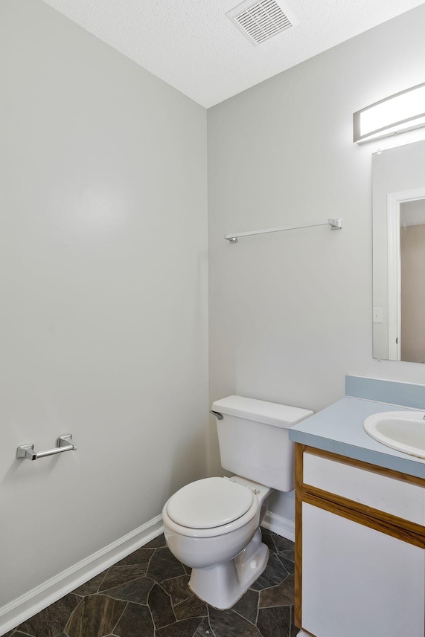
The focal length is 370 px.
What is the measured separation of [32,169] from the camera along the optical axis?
158cm

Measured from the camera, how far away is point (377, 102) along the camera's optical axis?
164 cm

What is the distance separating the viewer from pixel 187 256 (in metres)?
2.32

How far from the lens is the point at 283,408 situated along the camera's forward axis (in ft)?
6.39

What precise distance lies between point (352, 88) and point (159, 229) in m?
1.19

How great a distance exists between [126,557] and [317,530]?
113cm

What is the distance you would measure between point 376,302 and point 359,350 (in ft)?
0.80

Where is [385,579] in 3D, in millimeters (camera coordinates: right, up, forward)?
(553, -833, 1138)

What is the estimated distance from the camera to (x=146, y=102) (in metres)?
2.05

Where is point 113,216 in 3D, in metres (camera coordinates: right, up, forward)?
(-0.50, 0.52, 1.89)

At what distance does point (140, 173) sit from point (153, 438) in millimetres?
1476

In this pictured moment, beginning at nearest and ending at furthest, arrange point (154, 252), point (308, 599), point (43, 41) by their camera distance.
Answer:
point (308, 599) → point (43, 41) → point (154, 252)

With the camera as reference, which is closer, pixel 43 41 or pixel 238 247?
pixel 43 41

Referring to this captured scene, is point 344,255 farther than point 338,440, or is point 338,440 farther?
point 344,255

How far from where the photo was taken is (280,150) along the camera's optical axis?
2.06m

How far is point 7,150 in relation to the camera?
4.92ft

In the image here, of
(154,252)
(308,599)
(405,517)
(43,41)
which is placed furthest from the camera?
(154,252)

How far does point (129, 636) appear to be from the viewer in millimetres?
1433

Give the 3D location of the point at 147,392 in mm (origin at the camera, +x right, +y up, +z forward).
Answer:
(-367, -415, 2058)

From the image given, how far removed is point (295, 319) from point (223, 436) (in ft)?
2.53

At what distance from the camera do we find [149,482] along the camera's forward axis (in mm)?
2071

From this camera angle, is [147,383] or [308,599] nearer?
[308,599]

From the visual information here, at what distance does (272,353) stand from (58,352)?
113 centimetres
